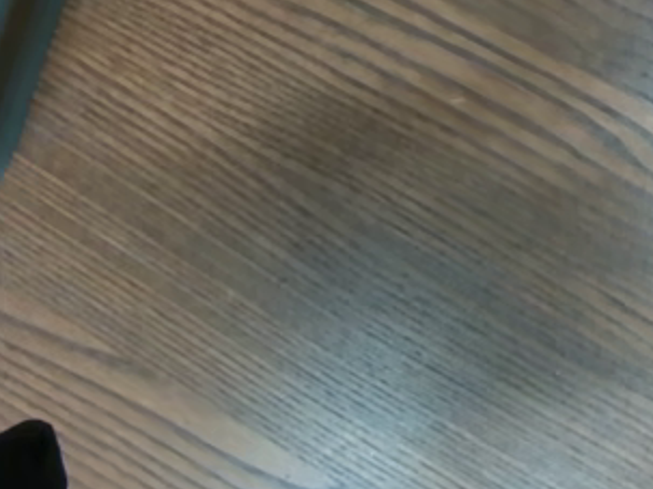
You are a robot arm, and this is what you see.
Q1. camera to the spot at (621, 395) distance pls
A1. I'd estimate 21.2 centimeters.

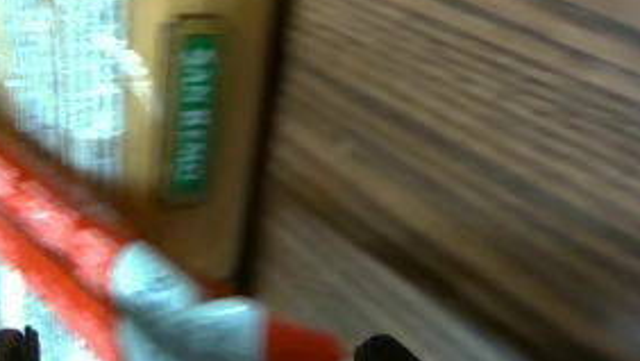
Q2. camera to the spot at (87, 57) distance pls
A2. I'd estimate 11.0 centimeters.

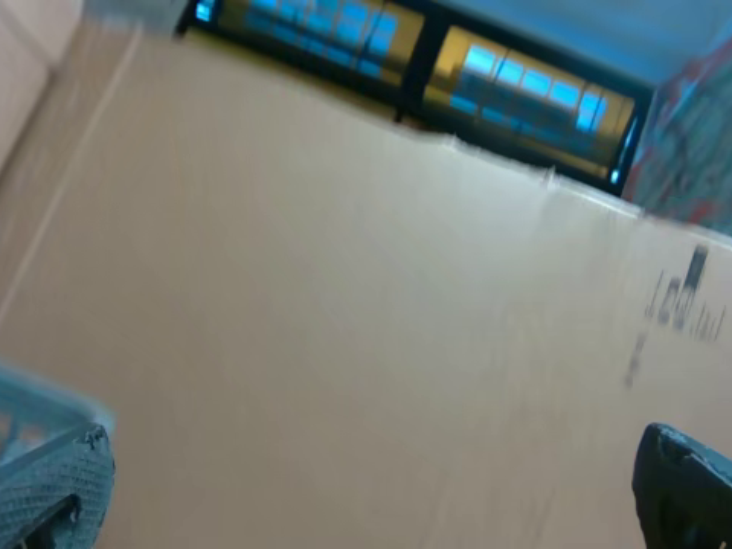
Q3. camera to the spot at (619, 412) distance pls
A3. I'd estimate 68.1 centimeters.

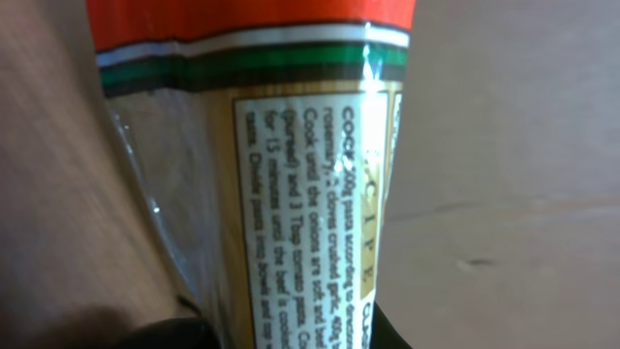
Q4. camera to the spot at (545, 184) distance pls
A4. I'd estimate 19.1 centimeters.

